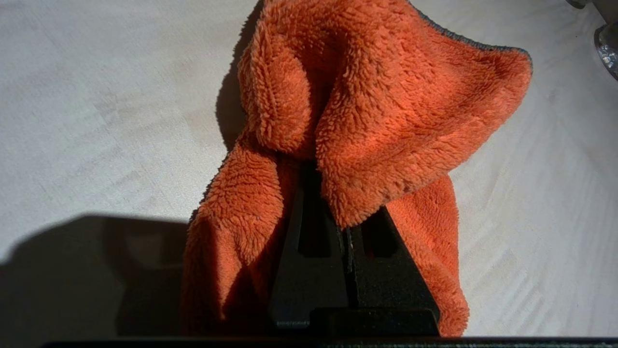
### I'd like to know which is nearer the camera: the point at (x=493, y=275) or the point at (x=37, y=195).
The point at (x=37, y=195).

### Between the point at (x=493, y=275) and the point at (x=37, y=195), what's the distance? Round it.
20 centimetres.

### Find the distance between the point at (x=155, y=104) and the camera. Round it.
11 centimetres.

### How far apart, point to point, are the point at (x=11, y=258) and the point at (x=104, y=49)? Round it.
8 centimetres.

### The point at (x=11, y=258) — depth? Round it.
9 centimetres.

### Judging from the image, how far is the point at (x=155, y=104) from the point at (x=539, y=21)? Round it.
32 centimetres.

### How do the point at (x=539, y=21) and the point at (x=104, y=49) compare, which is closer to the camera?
The point at (x=104, y=49).

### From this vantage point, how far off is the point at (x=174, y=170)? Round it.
11 centimetres.

